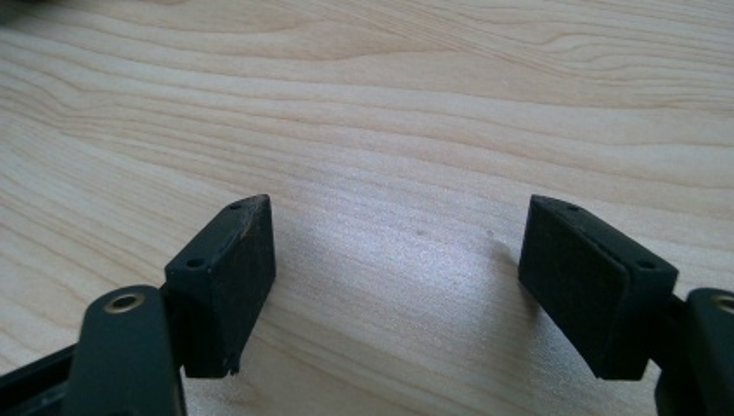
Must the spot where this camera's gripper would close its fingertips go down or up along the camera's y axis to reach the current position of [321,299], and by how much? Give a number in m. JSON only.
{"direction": "down", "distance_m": 0.018}

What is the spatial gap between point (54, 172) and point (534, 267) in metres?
0.147

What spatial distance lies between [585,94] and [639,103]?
1.9 centimetres

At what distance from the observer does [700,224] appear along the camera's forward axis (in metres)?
0.113

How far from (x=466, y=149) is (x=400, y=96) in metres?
0.032

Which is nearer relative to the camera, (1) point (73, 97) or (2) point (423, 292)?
(2) point (423, 292)

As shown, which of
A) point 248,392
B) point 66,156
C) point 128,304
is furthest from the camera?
point 66,156

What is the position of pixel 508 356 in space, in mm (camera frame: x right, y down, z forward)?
(36, 38, 96)

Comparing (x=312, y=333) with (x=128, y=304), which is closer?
(x=128, y=304)

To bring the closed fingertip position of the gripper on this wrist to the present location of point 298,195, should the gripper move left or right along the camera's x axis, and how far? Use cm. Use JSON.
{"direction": "left", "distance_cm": 3.0}

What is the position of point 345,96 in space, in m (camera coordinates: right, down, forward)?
(-0.008, -0.040, 0.136)

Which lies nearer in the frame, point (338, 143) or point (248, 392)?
point (248, 392)

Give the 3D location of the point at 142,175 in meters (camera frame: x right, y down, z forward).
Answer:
(-0.072, -0.010, 0.121)

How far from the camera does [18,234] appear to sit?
0.111 m

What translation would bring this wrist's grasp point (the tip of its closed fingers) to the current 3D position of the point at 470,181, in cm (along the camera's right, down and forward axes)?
(2.4, -1.5, 0.7)

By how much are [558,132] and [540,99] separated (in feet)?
0.050

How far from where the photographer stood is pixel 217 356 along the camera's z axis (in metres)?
0.065

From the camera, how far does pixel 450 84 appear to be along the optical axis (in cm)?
13.9

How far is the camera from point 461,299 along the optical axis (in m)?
0.103

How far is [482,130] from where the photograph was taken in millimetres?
129

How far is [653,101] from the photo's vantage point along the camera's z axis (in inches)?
5.33

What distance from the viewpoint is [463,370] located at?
0.310ft

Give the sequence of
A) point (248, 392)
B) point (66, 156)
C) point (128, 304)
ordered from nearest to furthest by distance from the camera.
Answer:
point (128, 304)
point (248, 392)
point (66, 156)

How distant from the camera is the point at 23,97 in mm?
136

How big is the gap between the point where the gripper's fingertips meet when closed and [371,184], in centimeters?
1.7

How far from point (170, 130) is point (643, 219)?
6.12 inches

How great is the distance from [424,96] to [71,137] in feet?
0.404
